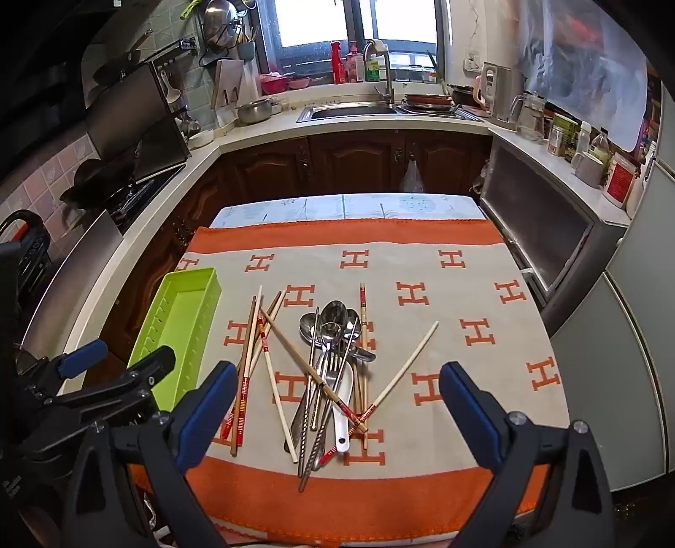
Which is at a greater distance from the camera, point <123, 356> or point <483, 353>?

Point <123, 356>.

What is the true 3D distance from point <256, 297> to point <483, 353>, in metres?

0.353 m.

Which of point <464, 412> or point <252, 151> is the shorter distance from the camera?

Point <464, 412>.

